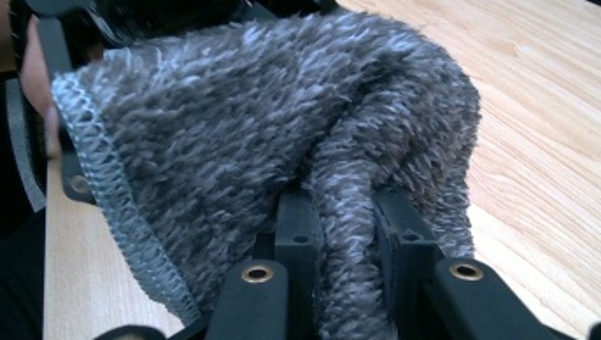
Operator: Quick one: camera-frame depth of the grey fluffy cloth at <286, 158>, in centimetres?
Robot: 8.6 centimetres.
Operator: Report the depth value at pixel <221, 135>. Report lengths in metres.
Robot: 0.079 metres.
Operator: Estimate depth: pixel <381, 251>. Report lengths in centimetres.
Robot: 8.0 centimetres.
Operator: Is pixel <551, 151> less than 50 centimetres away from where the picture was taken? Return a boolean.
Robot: True
